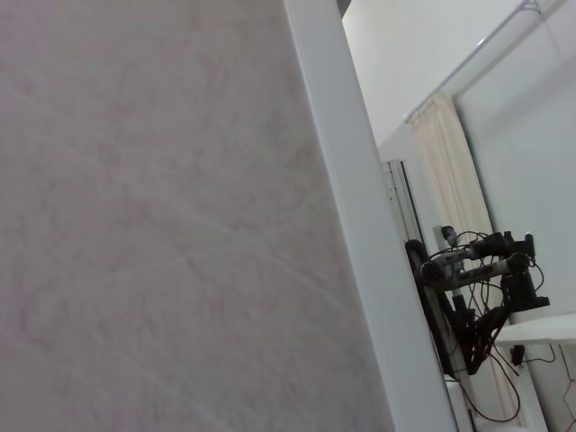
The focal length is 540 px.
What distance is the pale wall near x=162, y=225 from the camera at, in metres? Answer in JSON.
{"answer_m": 0.526}
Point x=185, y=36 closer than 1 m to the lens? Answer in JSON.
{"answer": true}
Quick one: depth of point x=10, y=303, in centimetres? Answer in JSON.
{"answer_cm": 48.6}
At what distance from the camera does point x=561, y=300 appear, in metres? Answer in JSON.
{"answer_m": 2.213}
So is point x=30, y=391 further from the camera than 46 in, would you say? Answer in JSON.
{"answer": false}
